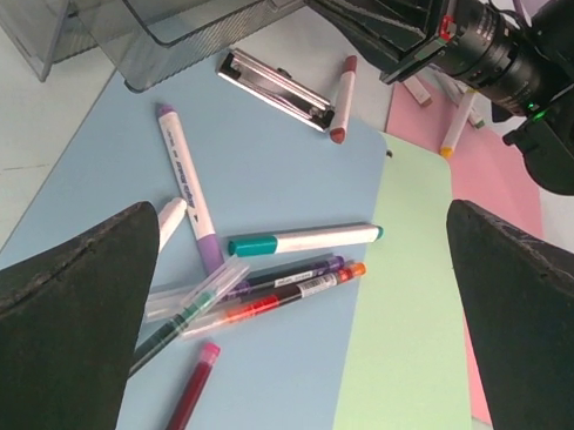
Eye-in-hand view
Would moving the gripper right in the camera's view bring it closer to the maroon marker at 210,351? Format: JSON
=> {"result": "no"}
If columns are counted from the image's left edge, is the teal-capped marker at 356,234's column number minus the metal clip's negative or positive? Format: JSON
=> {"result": "positive"}
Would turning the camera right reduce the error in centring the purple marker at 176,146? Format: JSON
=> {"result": "no"}
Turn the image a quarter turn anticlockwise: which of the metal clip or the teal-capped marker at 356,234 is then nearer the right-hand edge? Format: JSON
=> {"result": "the teal-capped marker"}
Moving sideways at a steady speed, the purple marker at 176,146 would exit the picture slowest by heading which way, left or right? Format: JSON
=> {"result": "right"}
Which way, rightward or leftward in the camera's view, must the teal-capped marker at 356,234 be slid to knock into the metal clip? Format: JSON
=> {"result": "leftward"}
